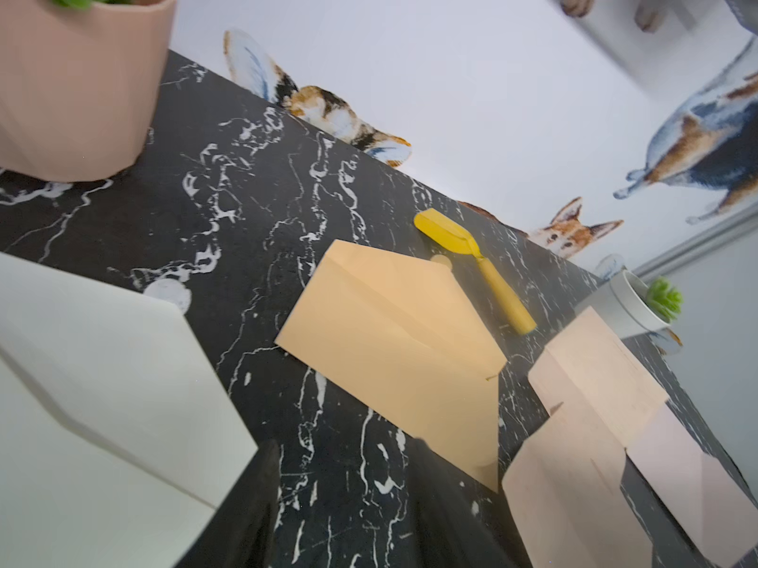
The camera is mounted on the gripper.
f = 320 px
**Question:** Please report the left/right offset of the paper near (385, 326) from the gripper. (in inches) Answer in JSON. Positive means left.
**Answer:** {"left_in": -1.5}

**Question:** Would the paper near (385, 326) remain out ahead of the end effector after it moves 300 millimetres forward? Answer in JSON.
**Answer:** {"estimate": false}

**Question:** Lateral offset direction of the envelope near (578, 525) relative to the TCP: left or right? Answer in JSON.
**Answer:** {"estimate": "right"}

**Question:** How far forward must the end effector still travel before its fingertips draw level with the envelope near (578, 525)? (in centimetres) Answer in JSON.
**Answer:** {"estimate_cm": 9.8}

